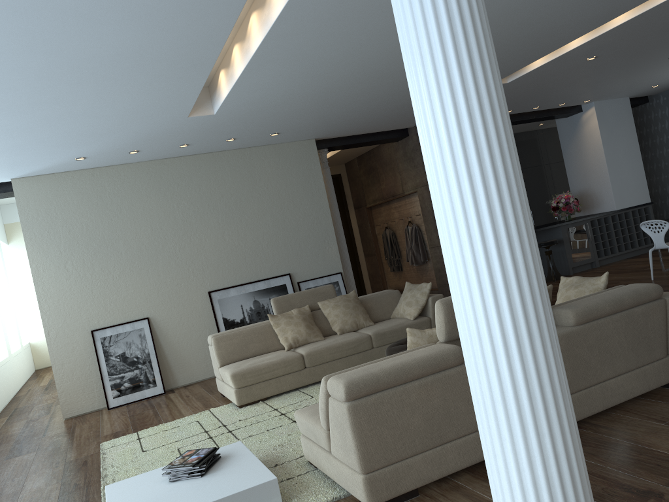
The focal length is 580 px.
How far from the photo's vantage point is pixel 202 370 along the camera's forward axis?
771 cm

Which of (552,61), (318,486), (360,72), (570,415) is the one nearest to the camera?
(570,415)

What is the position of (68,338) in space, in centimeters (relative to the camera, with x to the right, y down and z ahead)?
(-327, 108, 713)

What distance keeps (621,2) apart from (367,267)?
7406mm

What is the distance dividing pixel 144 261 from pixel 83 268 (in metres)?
0.73

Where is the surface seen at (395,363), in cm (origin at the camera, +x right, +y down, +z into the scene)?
(33, 60, 310)

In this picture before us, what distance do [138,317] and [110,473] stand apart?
3176 mm

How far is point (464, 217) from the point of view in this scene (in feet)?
3.32

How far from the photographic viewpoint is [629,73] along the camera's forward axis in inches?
344

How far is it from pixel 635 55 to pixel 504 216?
7.91 m

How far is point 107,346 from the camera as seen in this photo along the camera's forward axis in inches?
285

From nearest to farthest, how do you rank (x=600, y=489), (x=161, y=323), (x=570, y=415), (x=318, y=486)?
(x=570, y=415)
(x=600, y=489)
(x=318, y=486)
(x=161, y=323)

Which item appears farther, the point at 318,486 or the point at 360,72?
the point at 360,72

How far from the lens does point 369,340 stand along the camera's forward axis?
6.23 metres

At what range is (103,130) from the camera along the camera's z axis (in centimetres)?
580

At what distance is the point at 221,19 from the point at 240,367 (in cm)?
337

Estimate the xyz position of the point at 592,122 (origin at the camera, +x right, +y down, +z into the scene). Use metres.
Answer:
(4.84, -2.40, 10.85)

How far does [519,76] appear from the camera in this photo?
7392 mm

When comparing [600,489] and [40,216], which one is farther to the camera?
[40,216]

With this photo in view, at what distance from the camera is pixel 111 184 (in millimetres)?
7444

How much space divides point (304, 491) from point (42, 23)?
3113 mm

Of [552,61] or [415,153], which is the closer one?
[552,61]

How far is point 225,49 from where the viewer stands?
516cm
